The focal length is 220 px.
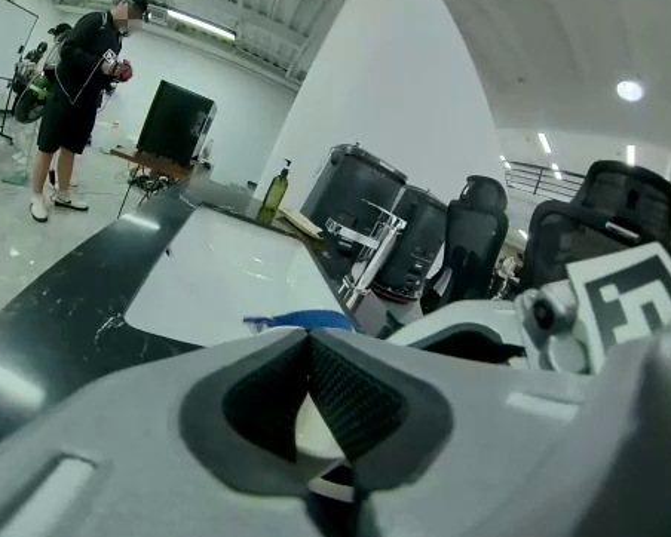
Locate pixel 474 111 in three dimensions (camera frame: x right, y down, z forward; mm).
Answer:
(1991, -2038, 2388)

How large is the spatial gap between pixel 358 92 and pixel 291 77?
11.831 feet

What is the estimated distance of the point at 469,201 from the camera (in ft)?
3.530

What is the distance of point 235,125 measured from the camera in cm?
353.6

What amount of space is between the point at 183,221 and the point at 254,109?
4.595 metres

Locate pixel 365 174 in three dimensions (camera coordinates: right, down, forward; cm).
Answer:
(22.3, -64.9, 146.5)

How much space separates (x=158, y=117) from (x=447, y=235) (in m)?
1.983

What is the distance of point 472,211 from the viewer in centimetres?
106.7

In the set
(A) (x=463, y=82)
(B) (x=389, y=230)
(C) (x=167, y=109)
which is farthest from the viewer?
(A) (x=463, y=82)

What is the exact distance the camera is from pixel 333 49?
945 mm

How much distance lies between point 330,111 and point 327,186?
521mm

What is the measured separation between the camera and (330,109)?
3.563 feet

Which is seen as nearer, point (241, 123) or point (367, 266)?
point (367, 266)

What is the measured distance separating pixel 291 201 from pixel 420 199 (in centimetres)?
127.6

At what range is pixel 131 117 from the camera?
8.299ft

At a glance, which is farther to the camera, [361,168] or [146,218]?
[361,168]

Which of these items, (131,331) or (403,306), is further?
(403,306)

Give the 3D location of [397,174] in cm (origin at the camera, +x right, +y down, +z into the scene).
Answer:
(45.0, -65.2, 147.7)

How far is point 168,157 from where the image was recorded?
1104 millimetres

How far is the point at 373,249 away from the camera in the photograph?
18.40 inches

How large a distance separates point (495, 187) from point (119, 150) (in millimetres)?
2173

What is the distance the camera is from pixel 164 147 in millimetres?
1056

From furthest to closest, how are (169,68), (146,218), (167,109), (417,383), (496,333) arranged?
1. (169,68)
2. (167,109)
3. (146,218)
4. (496,333)
5. (417,383)
